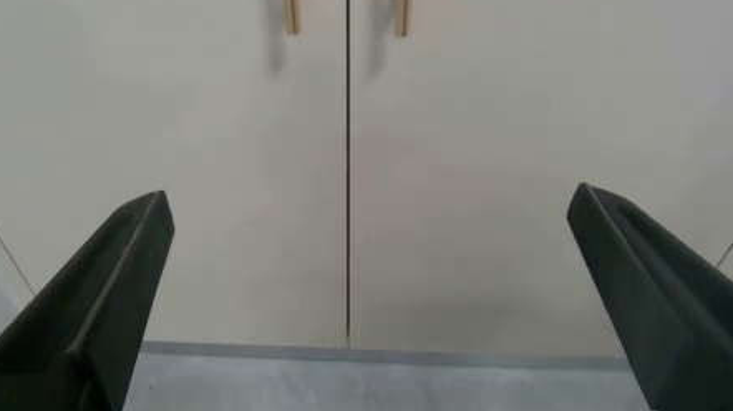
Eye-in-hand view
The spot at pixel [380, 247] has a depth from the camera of 21.5 in.
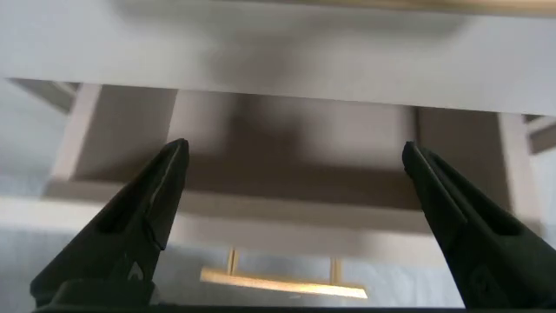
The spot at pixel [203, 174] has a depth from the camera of 13.2 in.
